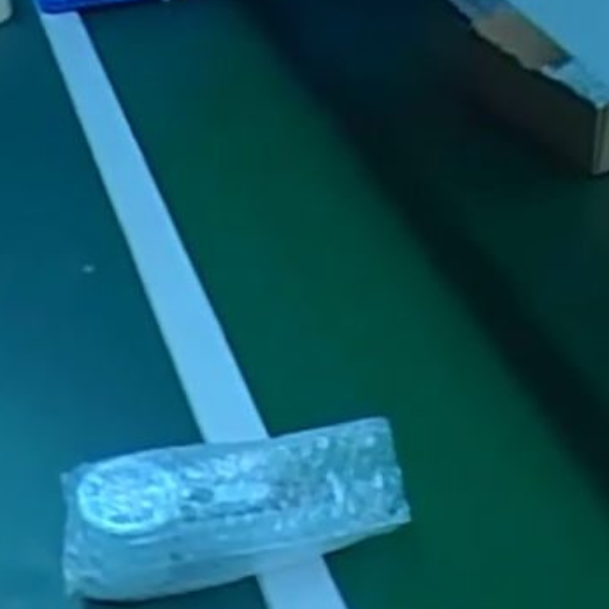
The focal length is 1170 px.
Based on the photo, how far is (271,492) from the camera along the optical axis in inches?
26.05

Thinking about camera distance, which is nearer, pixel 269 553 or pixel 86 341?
pixel 269 553

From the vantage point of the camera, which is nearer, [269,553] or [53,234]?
[269,553]

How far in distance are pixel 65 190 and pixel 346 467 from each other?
431mm

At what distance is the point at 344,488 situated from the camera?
667mm

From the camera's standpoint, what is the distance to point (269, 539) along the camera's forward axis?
2.129ft

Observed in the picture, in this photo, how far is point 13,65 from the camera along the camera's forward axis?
1194 millimetres

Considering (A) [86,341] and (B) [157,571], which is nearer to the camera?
(B) [157,571]

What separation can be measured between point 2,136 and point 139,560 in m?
0.58

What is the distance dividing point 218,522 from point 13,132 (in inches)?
22.51

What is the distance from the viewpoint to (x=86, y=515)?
64.8 centimetres

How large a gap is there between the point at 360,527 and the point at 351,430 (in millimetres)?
55

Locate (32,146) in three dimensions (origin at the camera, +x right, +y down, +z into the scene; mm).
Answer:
(-247, -143, 1058)

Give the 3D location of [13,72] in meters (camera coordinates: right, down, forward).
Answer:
(-0.296, -0.235, 1.189)

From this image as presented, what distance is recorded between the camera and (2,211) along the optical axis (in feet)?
3.28

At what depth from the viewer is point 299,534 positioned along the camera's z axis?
0.65m

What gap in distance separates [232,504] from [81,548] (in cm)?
8.8

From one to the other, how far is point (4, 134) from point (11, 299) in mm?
210

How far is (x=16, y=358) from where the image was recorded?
3.182ft

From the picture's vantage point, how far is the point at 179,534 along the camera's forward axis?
0.65 m

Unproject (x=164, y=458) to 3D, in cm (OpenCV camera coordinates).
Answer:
(-8.1, 8.9, 66.8)
